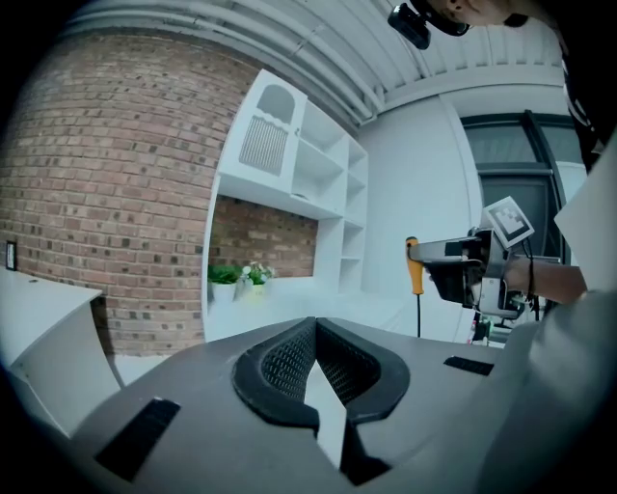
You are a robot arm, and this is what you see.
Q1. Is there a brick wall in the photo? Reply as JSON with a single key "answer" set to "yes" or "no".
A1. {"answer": "yes"}

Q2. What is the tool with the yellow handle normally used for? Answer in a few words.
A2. Turning screws

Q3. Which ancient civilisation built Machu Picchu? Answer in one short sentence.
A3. Machu Picchu was built by the Inca.

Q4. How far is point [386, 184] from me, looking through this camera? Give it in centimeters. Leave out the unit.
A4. 124.2

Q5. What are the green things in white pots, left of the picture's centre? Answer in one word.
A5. Plants

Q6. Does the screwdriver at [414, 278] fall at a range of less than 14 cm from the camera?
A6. No

